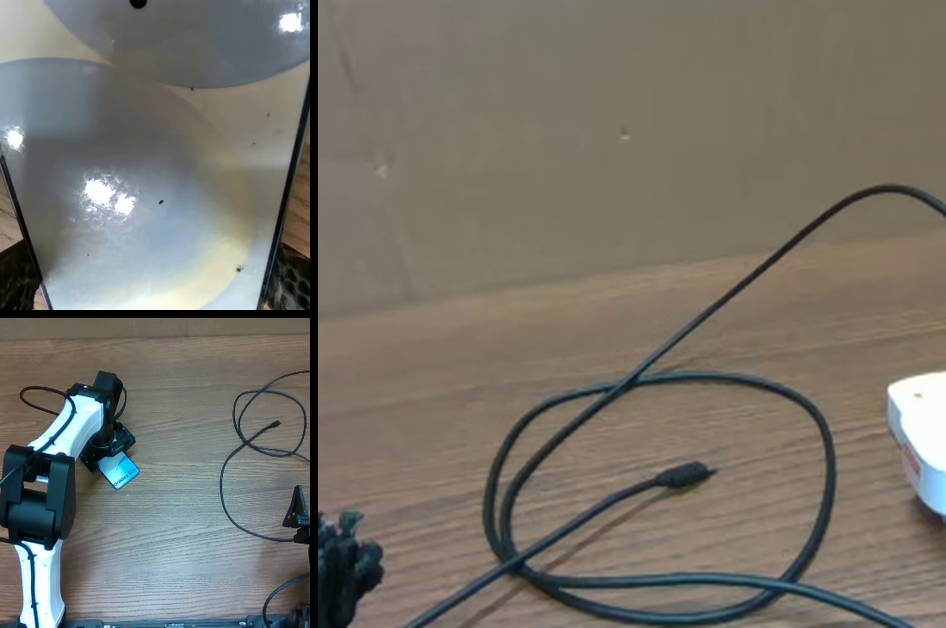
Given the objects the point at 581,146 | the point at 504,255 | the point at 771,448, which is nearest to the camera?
the point at 771,448

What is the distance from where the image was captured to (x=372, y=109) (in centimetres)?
59.0

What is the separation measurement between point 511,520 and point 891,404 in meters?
0.20

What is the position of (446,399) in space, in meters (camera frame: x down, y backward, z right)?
(0.055, -0.504, -0.117)

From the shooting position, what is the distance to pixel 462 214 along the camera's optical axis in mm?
625

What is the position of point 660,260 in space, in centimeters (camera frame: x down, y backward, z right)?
(-4.6, -64.1, 2.5)

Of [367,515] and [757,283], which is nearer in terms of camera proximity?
[367,515]

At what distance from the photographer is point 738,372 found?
1.549ft

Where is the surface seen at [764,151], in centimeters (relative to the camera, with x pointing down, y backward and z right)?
(-13.2, -59.8, 10.8)

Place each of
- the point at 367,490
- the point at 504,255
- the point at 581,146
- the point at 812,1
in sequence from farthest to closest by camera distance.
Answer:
1. the point at 504,255
2. the point at 581,146
3. the point at 812,1
4. the point at 367,490

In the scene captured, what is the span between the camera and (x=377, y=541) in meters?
0.40

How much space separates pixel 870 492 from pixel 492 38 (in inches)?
16.51

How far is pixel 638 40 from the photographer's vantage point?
1.848 feet

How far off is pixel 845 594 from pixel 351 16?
0.51m

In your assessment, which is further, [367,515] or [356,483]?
[356,483]

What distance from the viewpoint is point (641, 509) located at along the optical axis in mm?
379

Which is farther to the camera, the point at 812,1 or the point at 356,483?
the point at 812,1

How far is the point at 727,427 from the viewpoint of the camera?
0.42 m

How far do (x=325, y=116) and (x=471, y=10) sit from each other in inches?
5.52

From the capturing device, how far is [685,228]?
2.059 ft

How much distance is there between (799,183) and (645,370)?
0.752 ft

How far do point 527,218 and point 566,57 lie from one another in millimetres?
134

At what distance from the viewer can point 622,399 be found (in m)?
0.47
